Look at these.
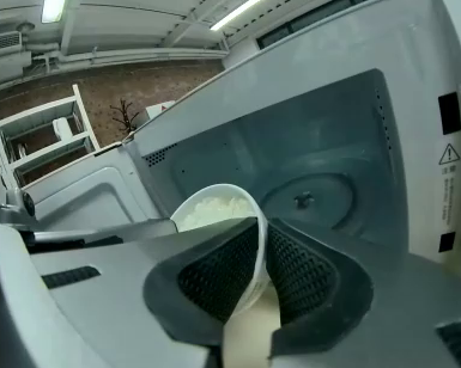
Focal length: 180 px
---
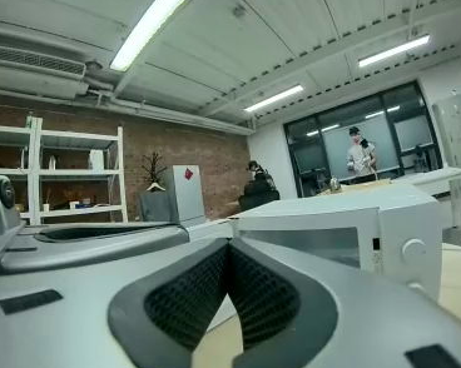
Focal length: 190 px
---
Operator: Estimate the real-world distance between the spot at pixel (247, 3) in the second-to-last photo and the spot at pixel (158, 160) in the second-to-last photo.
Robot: 3083 millimetres
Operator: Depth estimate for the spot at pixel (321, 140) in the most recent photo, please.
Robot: 4436 millimetres
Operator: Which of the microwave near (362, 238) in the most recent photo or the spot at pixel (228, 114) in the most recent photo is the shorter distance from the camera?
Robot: the microwave near (362, 238) in the most recent photo
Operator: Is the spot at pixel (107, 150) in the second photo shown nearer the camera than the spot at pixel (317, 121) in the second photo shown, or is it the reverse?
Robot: the spot at pixel (107, 150) in the second photo shown
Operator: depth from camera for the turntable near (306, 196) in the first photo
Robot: 293 millimetres
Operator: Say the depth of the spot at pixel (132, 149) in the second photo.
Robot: 2878 millimetres
